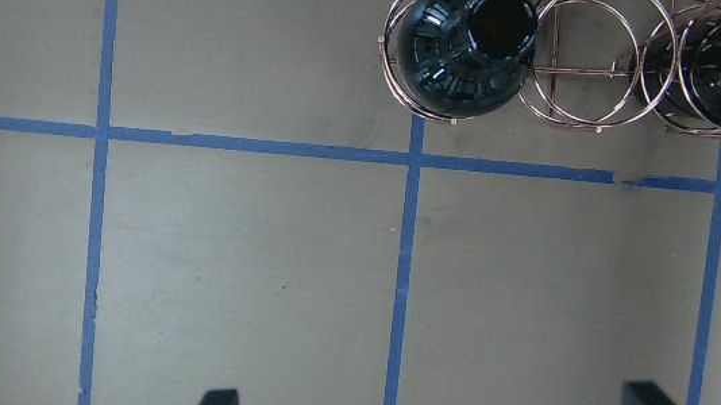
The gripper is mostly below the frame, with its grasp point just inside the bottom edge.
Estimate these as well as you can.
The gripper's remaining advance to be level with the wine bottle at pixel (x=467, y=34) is 3.0 inches.
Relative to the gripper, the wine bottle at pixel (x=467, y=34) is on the right.
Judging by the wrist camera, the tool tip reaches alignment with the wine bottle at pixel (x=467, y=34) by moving up.
